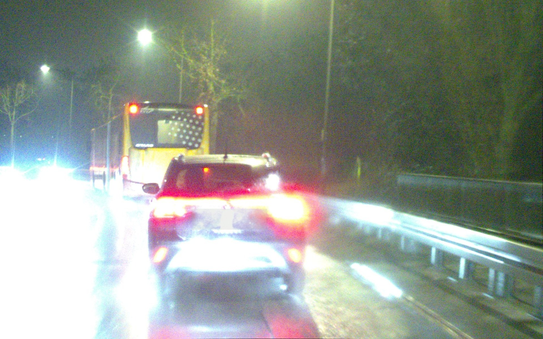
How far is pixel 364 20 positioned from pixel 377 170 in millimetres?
6937

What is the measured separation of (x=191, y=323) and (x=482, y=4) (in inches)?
482

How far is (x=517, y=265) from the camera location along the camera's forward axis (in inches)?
335

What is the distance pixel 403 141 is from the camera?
2996 cm

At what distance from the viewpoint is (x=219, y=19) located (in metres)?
40.6

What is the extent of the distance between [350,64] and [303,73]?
27.0 metres

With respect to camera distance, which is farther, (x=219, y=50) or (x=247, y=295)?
(x=219, y=50)

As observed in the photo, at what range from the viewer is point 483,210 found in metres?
18.9

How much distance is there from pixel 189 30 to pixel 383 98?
1203 cm

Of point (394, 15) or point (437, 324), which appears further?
point (394, 15)

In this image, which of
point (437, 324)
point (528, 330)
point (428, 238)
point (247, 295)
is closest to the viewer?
point (528, 330)

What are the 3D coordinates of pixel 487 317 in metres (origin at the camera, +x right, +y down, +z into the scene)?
(1.94, 1.35, 8.63)

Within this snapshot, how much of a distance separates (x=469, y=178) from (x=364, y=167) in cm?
1070

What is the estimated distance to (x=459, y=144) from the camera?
25.5 m

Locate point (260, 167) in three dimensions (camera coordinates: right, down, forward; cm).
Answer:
(-10, 2, 974)

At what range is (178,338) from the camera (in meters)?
9.31

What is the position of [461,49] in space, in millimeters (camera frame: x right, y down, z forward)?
(4179, -2534, 21126)

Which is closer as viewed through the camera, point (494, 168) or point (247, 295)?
point (247, 295)

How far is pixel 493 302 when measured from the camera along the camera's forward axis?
960 centimetres

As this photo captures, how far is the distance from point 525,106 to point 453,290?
1078 centimetres

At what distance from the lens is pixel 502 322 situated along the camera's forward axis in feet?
27.9

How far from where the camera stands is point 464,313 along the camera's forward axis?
895 cm

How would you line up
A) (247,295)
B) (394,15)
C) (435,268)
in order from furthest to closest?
(394,15) → (435,268) → (247,295)
